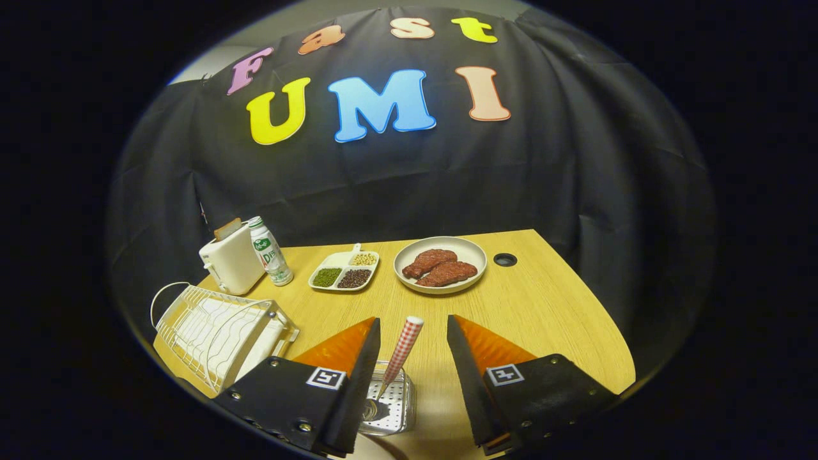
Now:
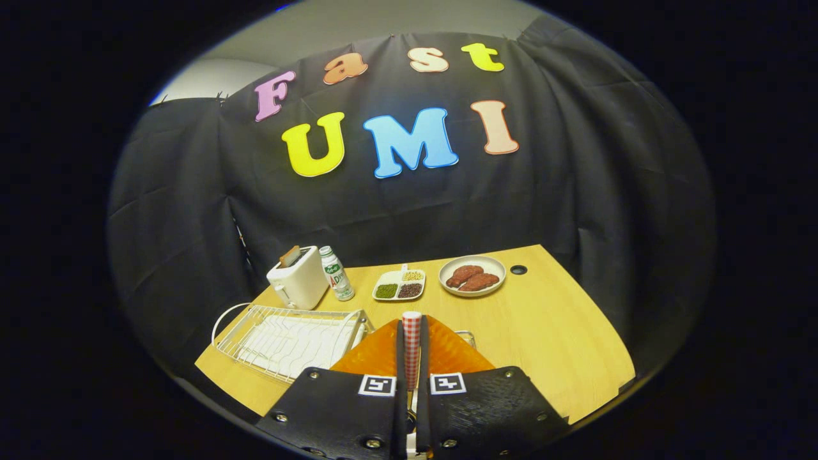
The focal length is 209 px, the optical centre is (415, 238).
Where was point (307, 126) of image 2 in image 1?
[271, 94]
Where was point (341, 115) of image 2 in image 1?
[307, 80]
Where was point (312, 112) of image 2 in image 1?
[280, 80]
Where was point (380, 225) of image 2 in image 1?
[339, 198]
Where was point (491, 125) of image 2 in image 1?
[478, 90]
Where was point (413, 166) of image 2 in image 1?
[380, 129]
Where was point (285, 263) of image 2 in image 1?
[219, 238]
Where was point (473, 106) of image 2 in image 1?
[458, 70]
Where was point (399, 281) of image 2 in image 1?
[345, 265]
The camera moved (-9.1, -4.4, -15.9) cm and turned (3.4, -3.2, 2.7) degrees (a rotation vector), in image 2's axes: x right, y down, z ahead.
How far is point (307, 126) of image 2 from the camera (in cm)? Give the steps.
In image 1: (271, 94)
Lens distortion: too large to triangulate
Depth by eye ≈ 67.8 cm
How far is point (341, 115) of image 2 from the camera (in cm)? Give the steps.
In image 1: (307, 80)
Lens distortion: too large to triangulate
Depth by eye ≈ 67.8 cm
